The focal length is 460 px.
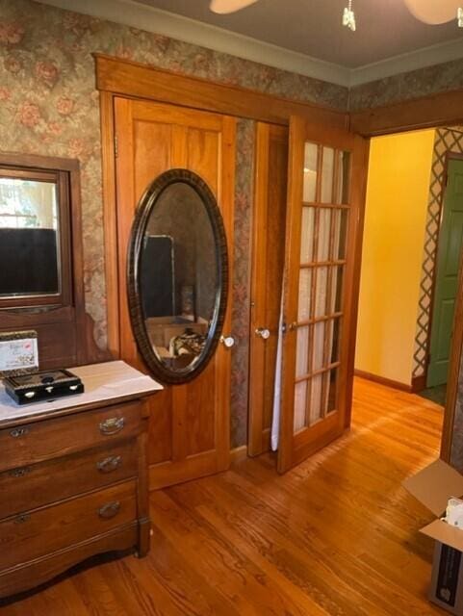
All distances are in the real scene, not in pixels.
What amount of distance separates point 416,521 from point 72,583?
168 cm

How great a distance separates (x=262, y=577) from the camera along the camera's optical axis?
1.94m

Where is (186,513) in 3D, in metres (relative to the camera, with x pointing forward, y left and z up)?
(2.34, 0.23, -1.06)

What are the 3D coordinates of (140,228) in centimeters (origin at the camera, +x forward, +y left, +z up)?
(221, 44, 38)

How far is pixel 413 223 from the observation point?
3947mm

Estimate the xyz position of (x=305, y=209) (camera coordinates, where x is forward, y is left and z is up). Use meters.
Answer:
(2.68, -0.44, 0.58)

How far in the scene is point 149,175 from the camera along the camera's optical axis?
222 centimetres

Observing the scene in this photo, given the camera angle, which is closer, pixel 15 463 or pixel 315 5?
pixel 15 463

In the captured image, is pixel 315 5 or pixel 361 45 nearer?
pixel 315 5

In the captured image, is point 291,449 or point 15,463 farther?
point 291,449

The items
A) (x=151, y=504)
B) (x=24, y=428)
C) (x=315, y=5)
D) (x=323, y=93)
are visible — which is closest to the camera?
(x=24, y=428)

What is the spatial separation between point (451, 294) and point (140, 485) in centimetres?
344

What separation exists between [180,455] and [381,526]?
111 cm

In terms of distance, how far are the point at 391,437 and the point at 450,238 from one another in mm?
1949

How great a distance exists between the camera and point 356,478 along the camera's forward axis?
2713 millimetres

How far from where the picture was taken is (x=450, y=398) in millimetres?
2506

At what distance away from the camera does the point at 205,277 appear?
97.8 inches

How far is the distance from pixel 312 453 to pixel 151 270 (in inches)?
63.7

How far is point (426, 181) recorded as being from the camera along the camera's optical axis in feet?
12.5

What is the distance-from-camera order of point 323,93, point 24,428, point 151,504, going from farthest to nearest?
point 323,93 > point 151,504 > point 24,428

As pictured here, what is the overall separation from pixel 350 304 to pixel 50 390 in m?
2.09

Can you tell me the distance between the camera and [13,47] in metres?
1.81

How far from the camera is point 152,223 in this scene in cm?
226
